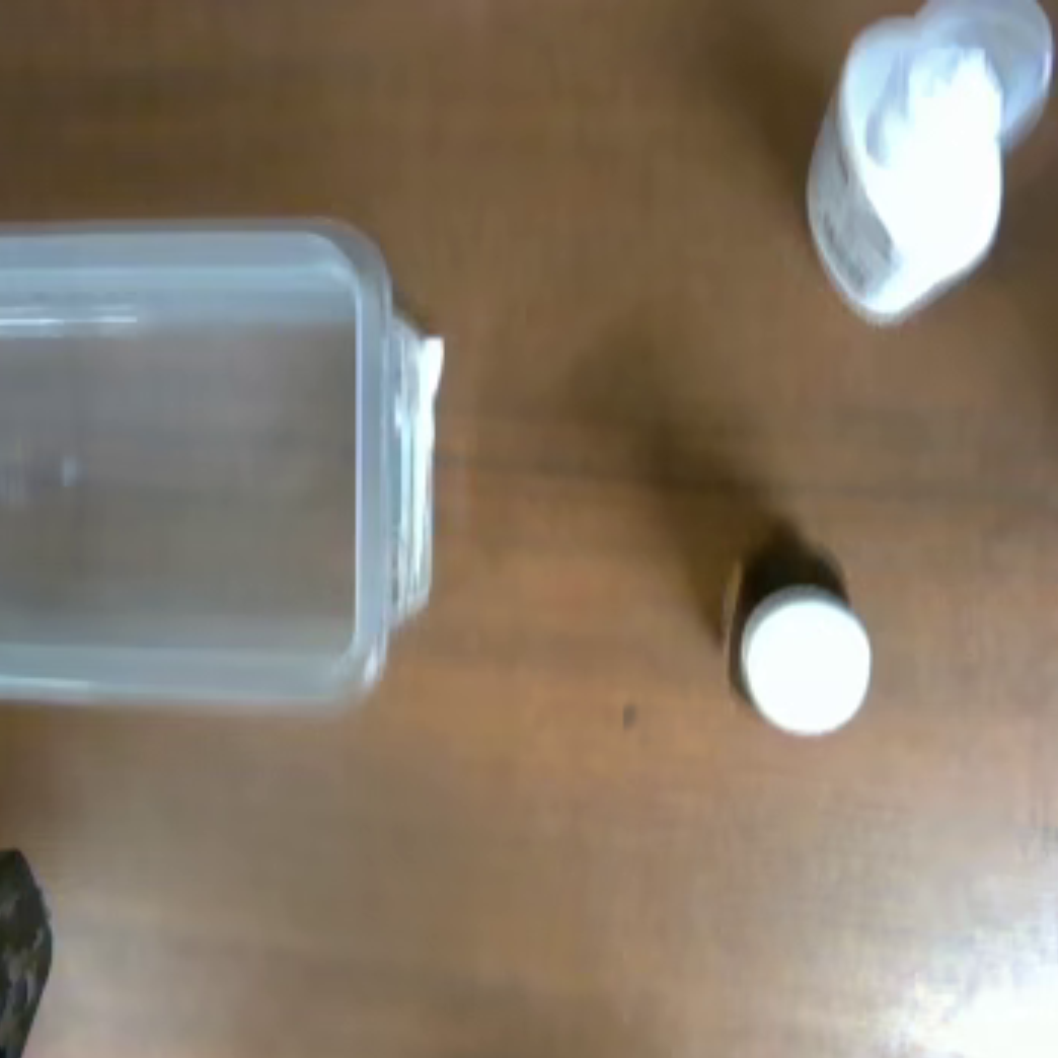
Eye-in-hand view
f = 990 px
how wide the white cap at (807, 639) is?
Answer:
31 mm.
